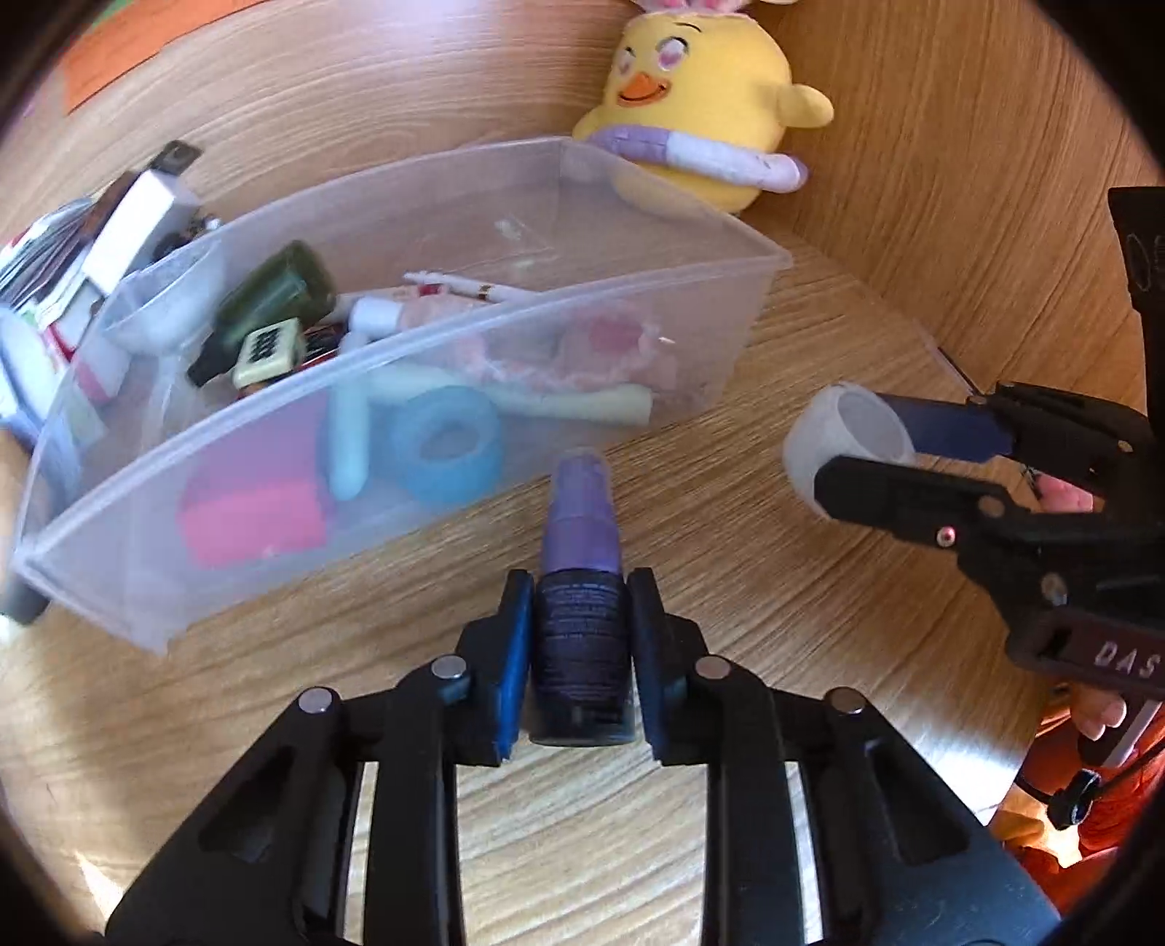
Input: If this photo were rotated 180 degrees, which side of the white cap located at (847, 418) would the purple spray bottle located at (580, 678) be on: right or left?
Output: Right
Input: Were the two exactly the same model, which would appear bigger in this gripper's view, the yellow chick plush or the white cap located at (847, 418)?
Output: The white cap
Input: Is pulling the white cap located at (847, 418) to the right in the photo a way to move it away from the purple spray bottle located at (580, 678)?
Output: Yes
Input: Sweeping a ruler's edge top-to-bottom across the picture, which object does it meet first, the white cap located at (847, 418) or the purple spray bottle located at (580, 678)?
Output: The white cap
Input: In OpenGL-style texture coordinates with v = 0 at the bottom of the image, which has the smaller v, the white cap located at (847, 418) or the yellow chick plush?
Output: The white cap
